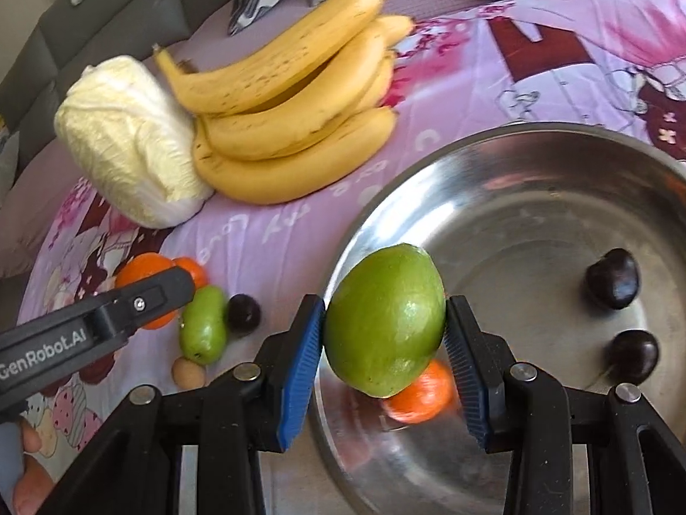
In terms of actual size, which is smaller: the green mango-like fruit at (386,318) or the dark cherry? dark cherry
For the green mango-like fruit at (386,318) to end up at the longan, does it shift right or left? left
Taking the longan as the reference, is the green mango-like fruit at (386,318) closer or farther from the camera's point of view? closer
hey, in this photo is the dark cherry on the left or right side of the green mango-like fruit at (386,318)? left
Down or up in the picture: which way must the small tangerine go to end up at the green mango-like fruit at (386,318)? up
Moving the small tangerine toward the longan: is that a move to the left or to the right in this view? left
